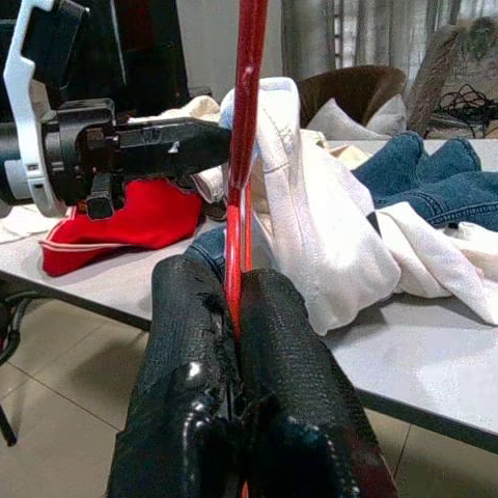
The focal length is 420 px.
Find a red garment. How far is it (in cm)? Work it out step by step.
Location: (158, 217)
Endpoints: (40, 243), (200, 200)
Apparent size = √((200 - 40)² + (243 - 200)²) = 166 px
Real size ≈ 20.7 cm
Depth = focal length · real size / apparent size = 420 · 20.7 / 166 = 52.4 cm
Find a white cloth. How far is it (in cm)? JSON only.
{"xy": [312, 206], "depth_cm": 27.1}
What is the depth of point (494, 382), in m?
0.253
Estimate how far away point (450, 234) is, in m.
0.374
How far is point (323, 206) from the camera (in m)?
0.277
